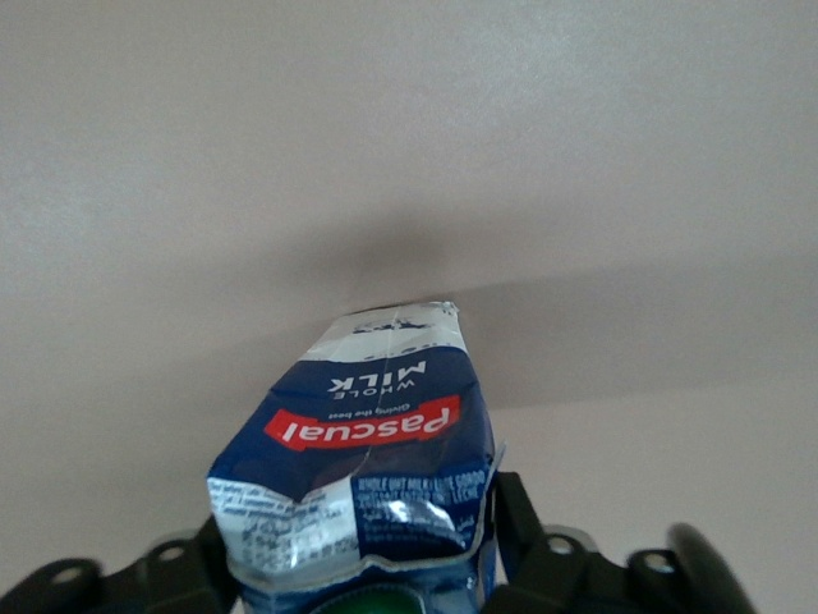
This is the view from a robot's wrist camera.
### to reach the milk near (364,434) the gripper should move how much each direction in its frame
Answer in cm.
0.2 to the left, 3.1 up, 3.2 back

